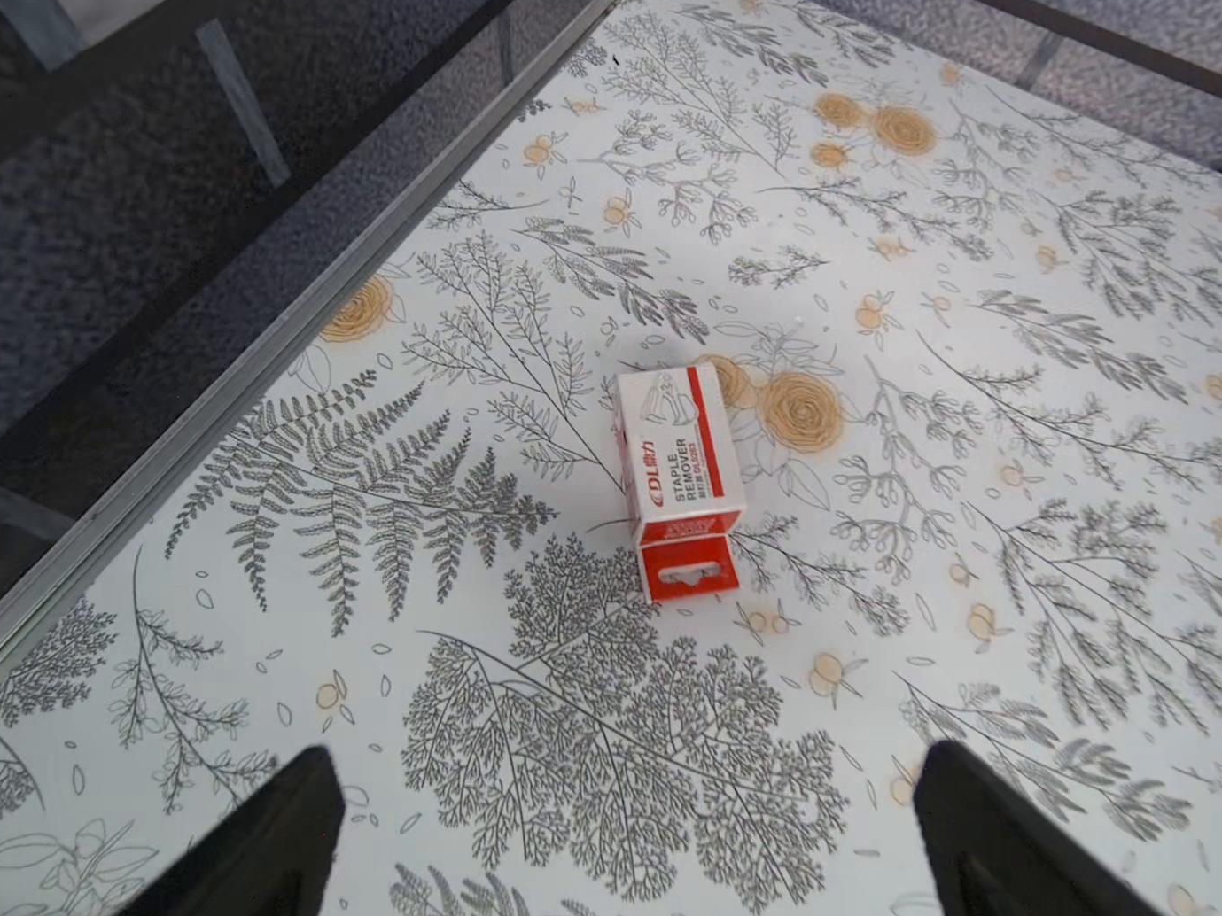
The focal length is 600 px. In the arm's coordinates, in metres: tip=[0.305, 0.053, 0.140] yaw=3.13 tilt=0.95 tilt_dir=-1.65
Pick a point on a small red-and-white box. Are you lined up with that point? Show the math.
Small red-and-white box: pixel (670, 418)
Spot straight below the gripper: (586, 767)
Offset right in the image ≈ 0.029 m
Offset up in the image ≈ 0.112 m
Image right, in the arm's axes = (cos(yaw), sin(yaw)) = (cos(3.13), sin(3.13)) = (-1.000, 0.012)
Image up, in the arm's axes = (-sin(yaw), cos(yaw)) = (-0.012, -1.000)
Move = offset right × image right + offset up × image up = 0.029 × (-1.000, 0.012) + 0.112 × (-0.012, -1.000) = (-0.030, -0.112) m
Target = tip + move = (0.305, 0.053) + (-0.030, -0.112) = (0.275, -0.059) m
Distance to move = √((-0.030)² + (-0.112)²) = 0.116 m
Lined up (within 0.02 m)? 0.116 ≥ 0.02, so no
